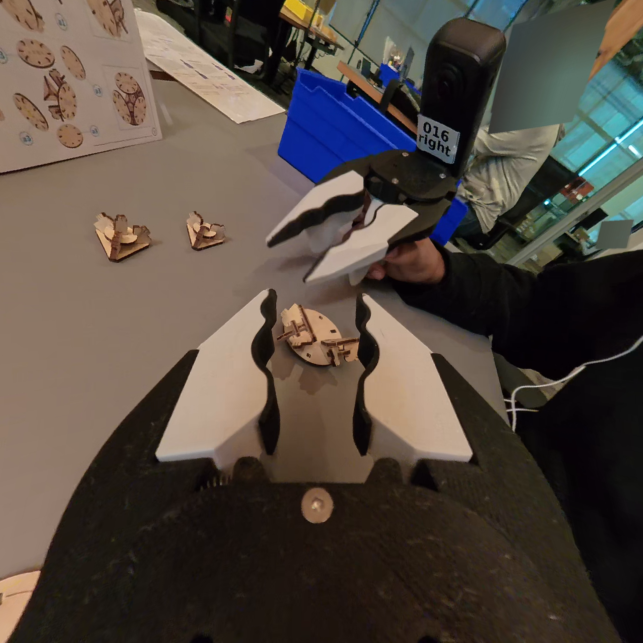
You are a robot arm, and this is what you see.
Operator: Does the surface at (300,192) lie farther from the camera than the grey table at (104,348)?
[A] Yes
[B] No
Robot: [A]
